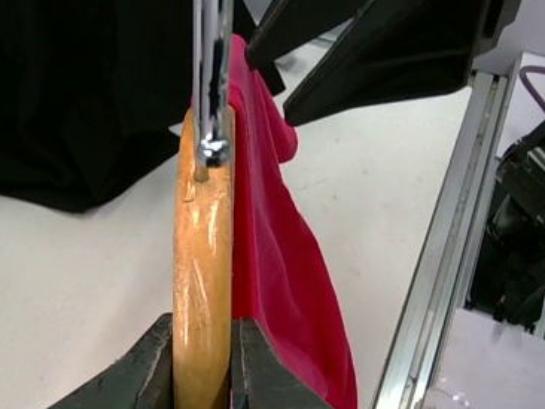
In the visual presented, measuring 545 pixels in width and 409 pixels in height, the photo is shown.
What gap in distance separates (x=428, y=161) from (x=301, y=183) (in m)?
0.152

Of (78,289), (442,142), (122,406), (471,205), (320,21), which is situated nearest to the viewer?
(122,406)

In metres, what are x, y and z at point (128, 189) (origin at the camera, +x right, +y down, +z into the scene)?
(-0.164, -0.016, 0.660)

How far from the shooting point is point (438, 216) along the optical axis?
65.6 centimetres

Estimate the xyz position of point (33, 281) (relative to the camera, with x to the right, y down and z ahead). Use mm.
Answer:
(-248, 80, 586)

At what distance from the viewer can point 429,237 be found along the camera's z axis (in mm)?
639

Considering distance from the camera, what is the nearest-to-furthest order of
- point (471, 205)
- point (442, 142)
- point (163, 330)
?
point (163, 330)
point (471, 205)
point (442, 142)

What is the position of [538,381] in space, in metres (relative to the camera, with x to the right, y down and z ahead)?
(0.248, 0.166, 0.549)

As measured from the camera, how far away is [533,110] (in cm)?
75.0

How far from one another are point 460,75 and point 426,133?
47.9 centimetres

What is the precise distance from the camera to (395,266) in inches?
24.19

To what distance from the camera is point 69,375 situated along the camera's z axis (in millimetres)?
529

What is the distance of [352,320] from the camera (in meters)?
0.575

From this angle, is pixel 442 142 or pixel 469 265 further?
pixel 442 142

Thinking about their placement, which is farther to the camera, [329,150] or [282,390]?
[329,150]

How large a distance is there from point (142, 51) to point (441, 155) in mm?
375

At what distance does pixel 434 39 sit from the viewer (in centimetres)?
25.1

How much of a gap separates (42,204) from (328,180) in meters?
0.323

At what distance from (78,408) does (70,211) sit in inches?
23.15

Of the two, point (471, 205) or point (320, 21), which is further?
point (471, 205)

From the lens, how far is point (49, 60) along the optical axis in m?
0.551

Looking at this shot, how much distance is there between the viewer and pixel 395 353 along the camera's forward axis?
559 millimetres

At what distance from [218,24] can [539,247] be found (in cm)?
56.4
